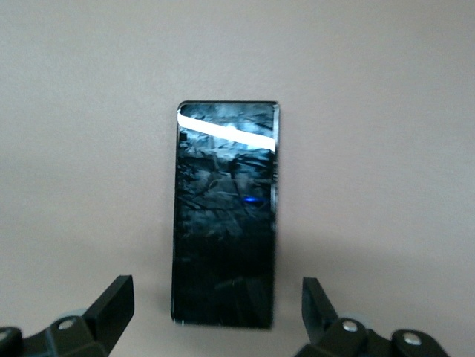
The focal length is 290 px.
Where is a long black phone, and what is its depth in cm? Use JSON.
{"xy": [225, 215], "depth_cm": 20.0}
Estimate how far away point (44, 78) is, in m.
0.22
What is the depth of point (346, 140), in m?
0.21
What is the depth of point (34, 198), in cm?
21.8
